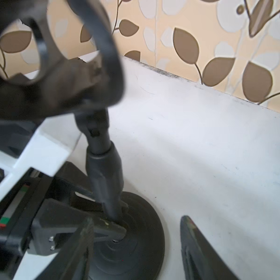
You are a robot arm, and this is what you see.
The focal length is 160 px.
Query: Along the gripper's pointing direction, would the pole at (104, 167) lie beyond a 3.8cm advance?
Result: Nope.
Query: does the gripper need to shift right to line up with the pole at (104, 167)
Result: Nope.
